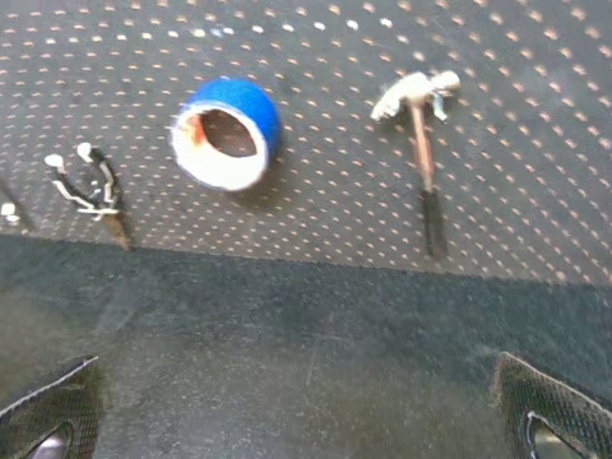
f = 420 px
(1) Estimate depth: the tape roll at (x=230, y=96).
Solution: Approx. 34.6 cm.
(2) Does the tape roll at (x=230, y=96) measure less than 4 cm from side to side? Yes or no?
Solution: No.
